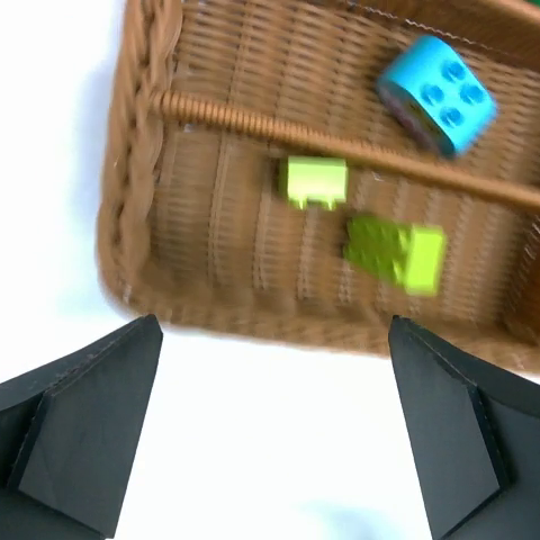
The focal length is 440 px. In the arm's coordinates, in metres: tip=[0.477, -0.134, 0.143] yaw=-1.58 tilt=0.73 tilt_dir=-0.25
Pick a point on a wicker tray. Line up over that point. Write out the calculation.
Wicker tray: pixel (230, 84)
Going straight down, the gripper lands at: (237, 268)
Gap right in the image ≈ -0.002 m
Gap up in the image ≈ 0.105 m
Image right, in the arm's axes = (cos(yaw), sin(yaw)) = (cos(-1.58), sin(-1.58)) = (-0.009, -1.000)
Image up, in the arm's axes = (-sin(yaw), cos(yaw)) = (1.000, -0.009)
Move = gap right × image right + gap up × image up = -0.002 × (-0.009, -1.000) + 0.105 × (1.000, -0.009) = (0.105, 0.001) m
Goal = tip + move = (0.477, -0.134) + (0.105, 0.001) = (0.582, -0.133) m
Distance to move = √(0.105² + 0.001²) = 0.105 m
Lined up before the move (within 0.02 m)? 0.105 ≥ 0.02, so no
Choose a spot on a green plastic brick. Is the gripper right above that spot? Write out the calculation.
Green plastic brick: pixel (309, 179)
Going straight down, the gripper lands at: (237, 268)
Gap right in the image ≈ 0.035 m
Gap up in the image ≈ 0.051 m
Image right, in the arm's axes = (cos(yaw), sin(yaw)) = (cos(-1.58), sin(-1.58)) = (-0.009, -1.000)
Image up, in the arm's axes = (-sin(yaw), cos(yaw)) = (1.000, -0.009)
Move = gap right × image right + gap up × image up = 0.035 × (-0.009, -1.000) + 0.051 × (1.000, -0.009) = (0.051, -0.035) m
Goal = tip + move = (0.477, -0.134) + (0.051, -0.035) = (0.528, -0.169) m
Distance to move = √(0.051² + (-0.035)²) = 0.062 m
Lined up (within 0.02 m)? 0.062 ≥ 0.02, so no
